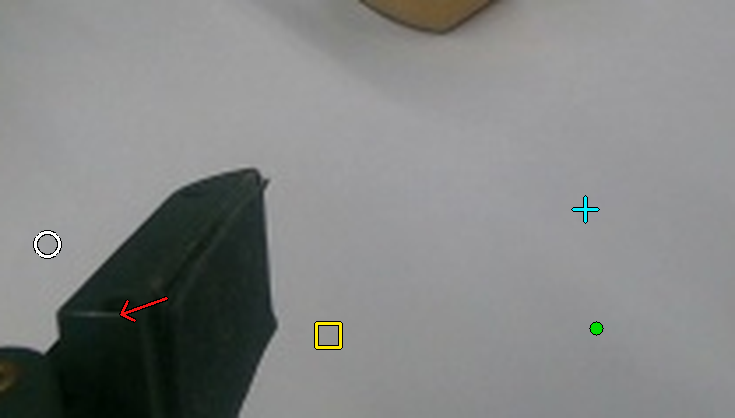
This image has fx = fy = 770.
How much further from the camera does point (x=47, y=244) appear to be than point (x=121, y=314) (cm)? 19.0 centimetres
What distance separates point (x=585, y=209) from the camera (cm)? 24.9 centimetres
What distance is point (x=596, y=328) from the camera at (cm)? 22.1 centimetres
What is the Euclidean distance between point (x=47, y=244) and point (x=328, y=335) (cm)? 10.2 centimetres
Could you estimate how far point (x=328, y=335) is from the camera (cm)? 22.9 centimetres
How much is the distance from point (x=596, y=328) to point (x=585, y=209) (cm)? 4.6 centimetres
